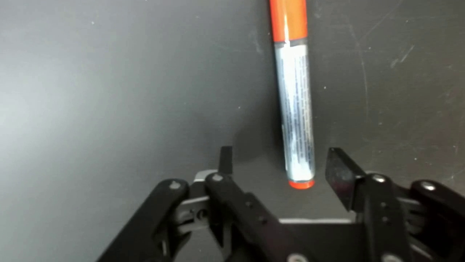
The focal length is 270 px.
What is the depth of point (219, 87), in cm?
16.2
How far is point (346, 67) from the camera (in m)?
0.17
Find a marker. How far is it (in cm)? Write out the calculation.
Location: (296, 109)
Edge pixels: (279, 95), (310, 93)
Apparent size = √((310 − 279)² + (95 − 93)²) = 31 px
Real size ≈ 1.8 cm
Distance from the camera = focal length × real size ÷ apparent size = 270 × 1.8 ÷ 31 = 15.7 cm
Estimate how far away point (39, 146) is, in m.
0.16
